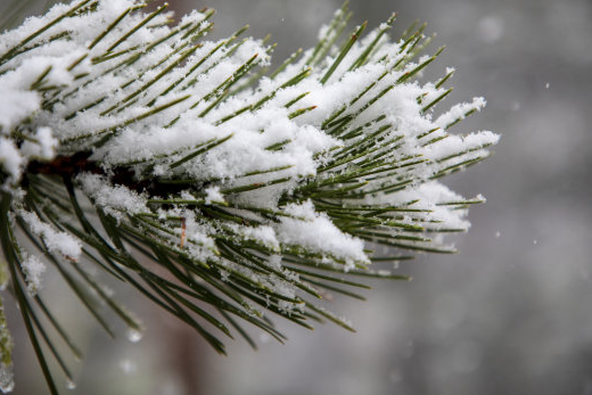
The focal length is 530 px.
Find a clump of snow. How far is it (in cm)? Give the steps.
Location: (318, 233)
Endpoints: (281, 217), (368, 260)
Span in pixels = sqrt((368 - 281)**2 + (260 - 217)**2) = 97 px
Real span ~ 2.6 cm
Distance from the camera = focal length * real span / span in pixels = 530 * 2.6 / 97 = 14.2 cm
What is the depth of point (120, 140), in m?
0.150
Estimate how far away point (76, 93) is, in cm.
15.1
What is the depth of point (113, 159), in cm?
15.0
